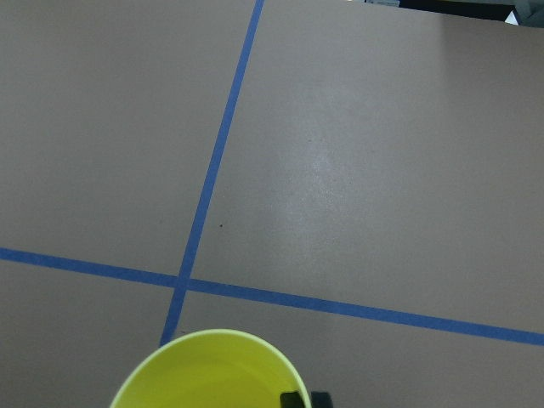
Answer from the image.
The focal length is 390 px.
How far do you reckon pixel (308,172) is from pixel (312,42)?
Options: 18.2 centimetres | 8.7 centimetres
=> 18.2 centimetres
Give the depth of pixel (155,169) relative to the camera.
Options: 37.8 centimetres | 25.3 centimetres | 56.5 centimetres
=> 37.8 centimetres
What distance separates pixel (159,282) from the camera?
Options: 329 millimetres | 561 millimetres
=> 329 millimetres
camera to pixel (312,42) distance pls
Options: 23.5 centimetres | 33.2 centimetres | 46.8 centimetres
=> 46.8 centimetres
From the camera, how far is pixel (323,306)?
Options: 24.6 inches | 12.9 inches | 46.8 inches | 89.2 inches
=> 12.9 inches
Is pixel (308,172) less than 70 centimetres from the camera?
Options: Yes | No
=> Yes
